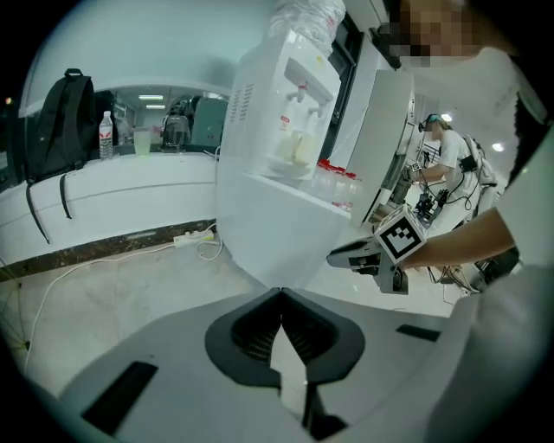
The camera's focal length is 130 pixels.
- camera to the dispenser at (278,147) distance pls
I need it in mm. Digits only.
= 372
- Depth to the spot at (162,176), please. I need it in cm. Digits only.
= 39.0
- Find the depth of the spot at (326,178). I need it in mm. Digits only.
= 738
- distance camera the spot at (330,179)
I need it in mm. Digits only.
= 745
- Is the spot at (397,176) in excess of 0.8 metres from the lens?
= yes
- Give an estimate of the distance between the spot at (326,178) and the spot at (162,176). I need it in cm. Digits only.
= 81.7
